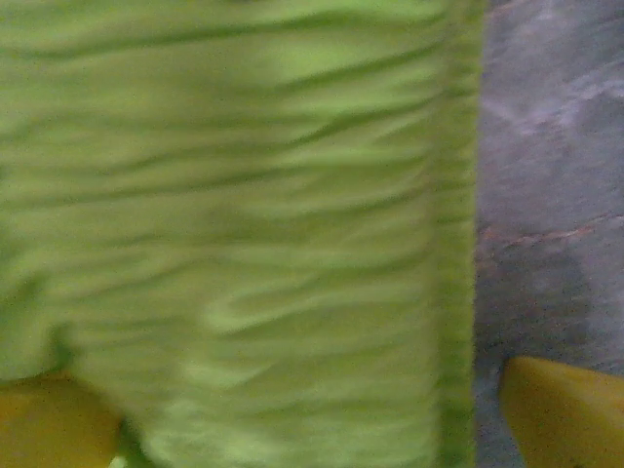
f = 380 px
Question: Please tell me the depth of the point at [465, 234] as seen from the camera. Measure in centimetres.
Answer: 8.0

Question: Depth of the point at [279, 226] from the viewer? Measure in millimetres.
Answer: 79

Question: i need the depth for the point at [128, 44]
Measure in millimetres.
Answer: 73

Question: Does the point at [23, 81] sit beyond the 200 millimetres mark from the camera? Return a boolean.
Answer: false

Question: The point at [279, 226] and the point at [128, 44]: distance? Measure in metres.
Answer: 0.046

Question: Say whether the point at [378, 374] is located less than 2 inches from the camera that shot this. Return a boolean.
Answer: false

